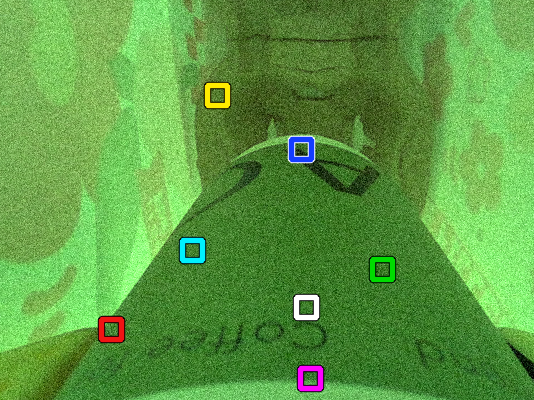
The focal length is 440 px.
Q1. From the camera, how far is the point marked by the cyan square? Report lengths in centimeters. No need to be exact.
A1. 7 centimetres

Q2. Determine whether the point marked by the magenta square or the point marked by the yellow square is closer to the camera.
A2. the point marked by the magenta square

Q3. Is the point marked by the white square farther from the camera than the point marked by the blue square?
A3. nope

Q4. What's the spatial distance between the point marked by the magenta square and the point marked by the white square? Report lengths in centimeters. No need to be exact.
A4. 1 centimetre

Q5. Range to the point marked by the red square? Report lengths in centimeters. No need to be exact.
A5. 6 centimetres

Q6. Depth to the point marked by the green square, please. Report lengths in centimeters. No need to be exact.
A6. 6 centimetres

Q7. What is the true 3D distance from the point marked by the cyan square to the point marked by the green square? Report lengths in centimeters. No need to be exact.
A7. 3 centimetres

